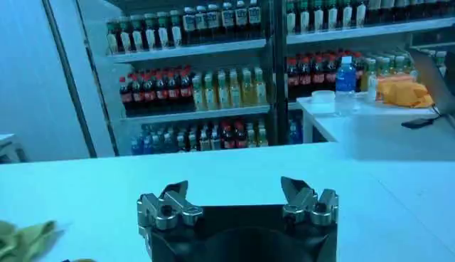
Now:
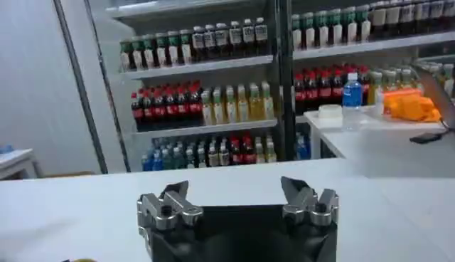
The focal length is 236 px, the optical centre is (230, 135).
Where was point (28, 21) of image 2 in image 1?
out of view
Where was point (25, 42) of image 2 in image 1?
out of view
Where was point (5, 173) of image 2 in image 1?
out of view
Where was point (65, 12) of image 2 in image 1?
out of view
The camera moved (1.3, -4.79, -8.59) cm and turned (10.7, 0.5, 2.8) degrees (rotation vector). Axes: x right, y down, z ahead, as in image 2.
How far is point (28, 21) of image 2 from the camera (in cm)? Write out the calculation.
Match in image 1: out of view, so can't triangulate
Depth by eye ≈ 185.7 cm
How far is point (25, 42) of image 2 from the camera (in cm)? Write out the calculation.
Match in image 1: out of view, so can't triangulate
Depth by eye ≈ 190.7 cm
